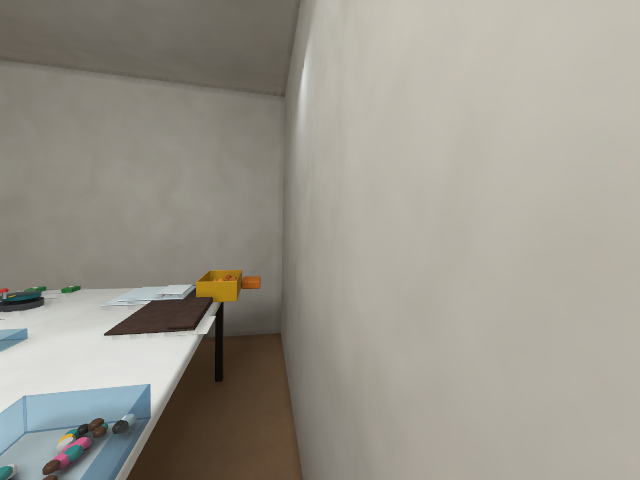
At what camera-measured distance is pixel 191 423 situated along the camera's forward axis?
1.555m

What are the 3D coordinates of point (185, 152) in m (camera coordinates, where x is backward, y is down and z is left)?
(-2.561, -0.870, 1.338)

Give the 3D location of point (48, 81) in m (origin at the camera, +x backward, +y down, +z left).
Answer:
(-2.292, -1.411, 2.416)

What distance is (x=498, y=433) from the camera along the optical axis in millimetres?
221

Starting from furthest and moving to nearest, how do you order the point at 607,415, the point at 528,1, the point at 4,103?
the point at 4,103
the point at 528,1
the point at 607,415

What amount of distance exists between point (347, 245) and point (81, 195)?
2926 millimetres

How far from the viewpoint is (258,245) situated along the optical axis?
2.768 metres

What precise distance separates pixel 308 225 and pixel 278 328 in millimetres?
2036

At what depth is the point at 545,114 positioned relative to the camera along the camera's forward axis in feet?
0.613

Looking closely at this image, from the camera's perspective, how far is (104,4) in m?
1.614

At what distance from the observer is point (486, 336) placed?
23.4cm

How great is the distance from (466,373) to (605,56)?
26.4cm

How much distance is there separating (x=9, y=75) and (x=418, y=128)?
3628 millimetres

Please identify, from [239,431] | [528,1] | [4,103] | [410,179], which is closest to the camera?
[528,1]

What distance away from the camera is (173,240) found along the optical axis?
258.8 centimetres

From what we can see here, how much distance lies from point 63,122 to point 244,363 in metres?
2.713

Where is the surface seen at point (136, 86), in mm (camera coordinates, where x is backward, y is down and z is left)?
(-2437, -1453, 1737)

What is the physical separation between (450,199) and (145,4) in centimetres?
230.2

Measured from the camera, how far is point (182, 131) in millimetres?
2544

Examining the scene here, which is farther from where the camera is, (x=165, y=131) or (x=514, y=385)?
(x=165, y=131)

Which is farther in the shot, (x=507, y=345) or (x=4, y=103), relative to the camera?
(x=4, y=103)

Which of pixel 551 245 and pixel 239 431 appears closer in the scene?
pixel 551 245

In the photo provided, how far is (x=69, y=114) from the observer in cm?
234.0
